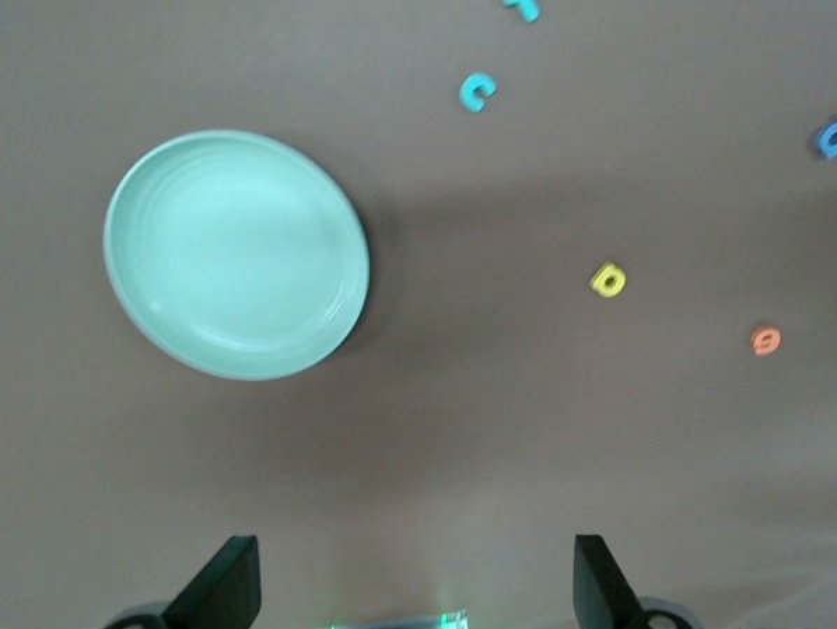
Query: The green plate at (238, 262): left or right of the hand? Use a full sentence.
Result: From the hand's current position, the green plate at (238, 262) is to the left.
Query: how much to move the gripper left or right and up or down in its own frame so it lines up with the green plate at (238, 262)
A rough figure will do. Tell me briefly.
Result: Move 16 centimetres left and 10 centimetres up.
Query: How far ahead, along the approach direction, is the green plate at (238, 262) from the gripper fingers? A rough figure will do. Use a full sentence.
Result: Along the gripper's pointing direction, the green plate at (238, 262) lies ahead of the fingertips by 28 centimetres.
